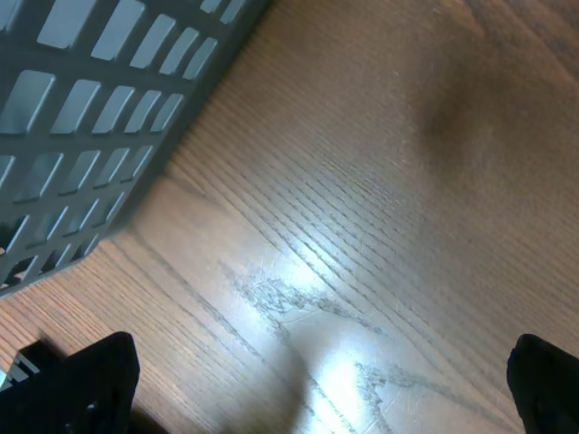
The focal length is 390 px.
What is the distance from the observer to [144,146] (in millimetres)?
235

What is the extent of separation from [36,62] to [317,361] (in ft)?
0.77

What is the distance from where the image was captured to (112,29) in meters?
0.15

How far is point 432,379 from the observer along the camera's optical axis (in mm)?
253

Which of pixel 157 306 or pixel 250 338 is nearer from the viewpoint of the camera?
pixel 250 338

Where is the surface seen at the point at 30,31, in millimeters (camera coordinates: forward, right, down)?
(124, -78, -56)

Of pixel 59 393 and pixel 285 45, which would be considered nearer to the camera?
pixel 59 393

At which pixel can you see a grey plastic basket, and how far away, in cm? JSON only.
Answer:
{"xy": [65, 134], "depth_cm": 17.0}

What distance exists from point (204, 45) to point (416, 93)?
124mm

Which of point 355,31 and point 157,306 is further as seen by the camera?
point 157,306

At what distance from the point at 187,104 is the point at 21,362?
0.28m

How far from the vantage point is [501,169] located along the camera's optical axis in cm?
22.1

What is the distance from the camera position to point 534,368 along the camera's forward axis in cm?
7.9

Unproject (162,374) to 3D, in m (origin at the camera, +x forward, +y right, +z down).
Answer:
(0.327, -0.103, 0.128)

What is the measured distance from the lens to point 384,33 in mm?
233

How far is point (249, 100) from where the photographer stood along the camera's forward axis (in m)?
0.27

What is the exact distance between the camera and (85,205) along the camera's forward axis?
227 millimetres

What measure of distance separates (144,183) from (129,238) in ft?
0.18
